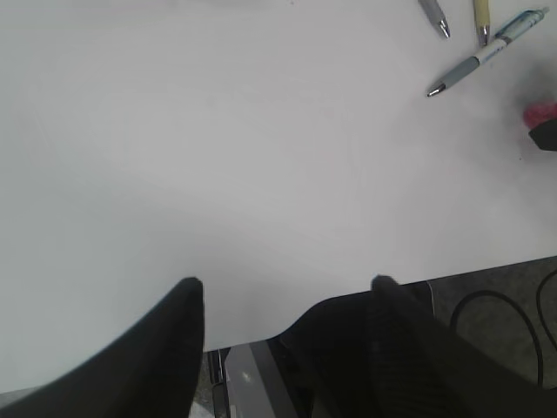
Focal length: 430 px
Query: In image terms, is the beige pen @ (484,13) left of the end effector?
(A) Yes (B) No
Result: B
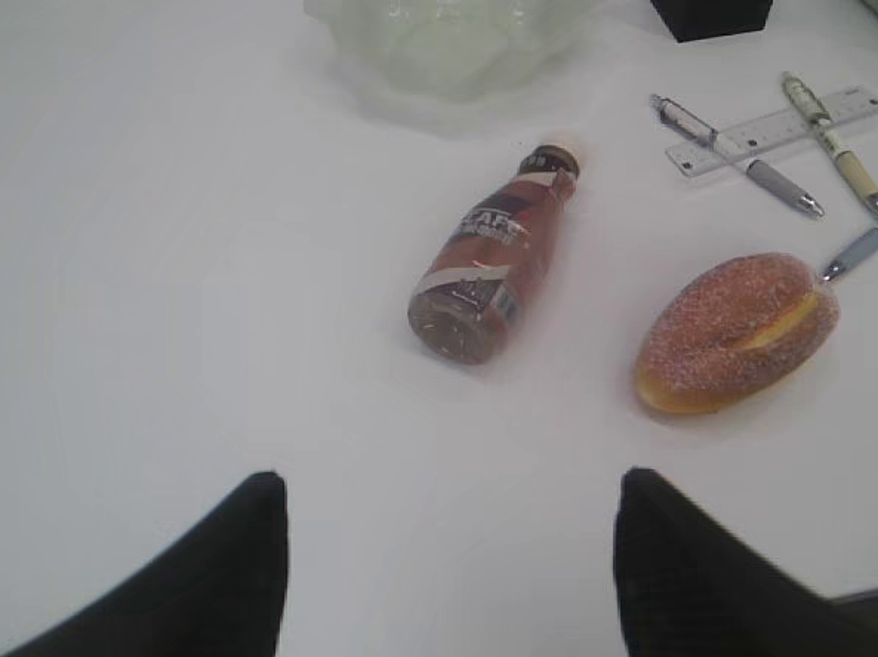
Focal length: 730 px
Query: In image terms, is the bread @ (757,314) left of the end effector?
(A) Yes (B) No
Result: B
